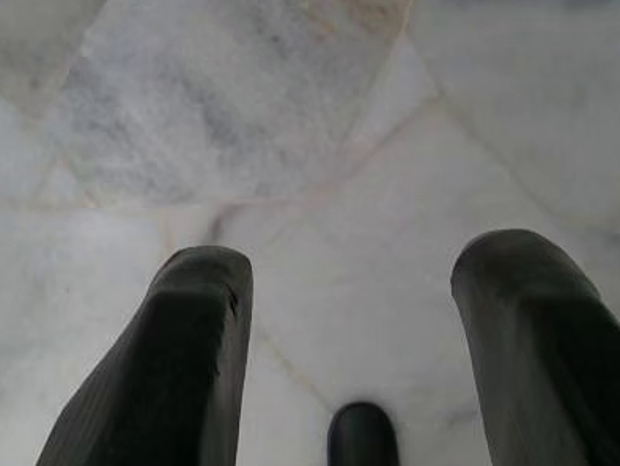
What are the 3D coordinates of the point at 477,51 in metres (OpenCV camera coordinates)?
(0.184, -0.199, 0.696)

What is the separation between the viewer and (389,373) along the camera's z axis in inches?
25.42

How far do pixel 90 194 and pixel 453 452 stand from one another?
1.506 feet

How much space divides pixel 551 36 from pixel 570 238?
0.225 metres

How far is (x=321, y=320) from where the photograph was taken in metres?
0.653

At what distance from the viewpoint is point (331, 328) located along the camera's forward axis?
2.140 ft

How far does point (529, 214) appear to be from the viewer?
67.1 centimetres

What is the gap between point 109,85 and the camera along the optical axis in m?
0.689

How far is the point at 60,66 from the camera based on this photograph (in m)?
0.693

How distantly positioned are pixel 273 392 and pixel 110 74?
381 millimetres

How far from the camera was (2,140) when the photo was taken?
0.683 metres

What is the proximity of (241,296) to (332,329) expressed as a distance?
1.879ft

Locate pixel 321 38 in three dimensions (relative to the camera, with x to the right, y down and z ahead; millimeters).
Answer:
(13, -213, 697)

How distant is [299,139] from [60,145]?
0.840ft

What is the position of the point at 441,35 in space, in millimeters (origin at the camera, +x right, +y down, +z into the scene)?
(144, -217, 698)

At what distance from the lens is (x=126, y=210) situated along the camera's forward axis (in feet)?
2.200

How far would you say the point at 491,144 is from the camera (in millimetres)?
681

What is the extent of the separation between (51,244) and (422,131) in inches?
16.15
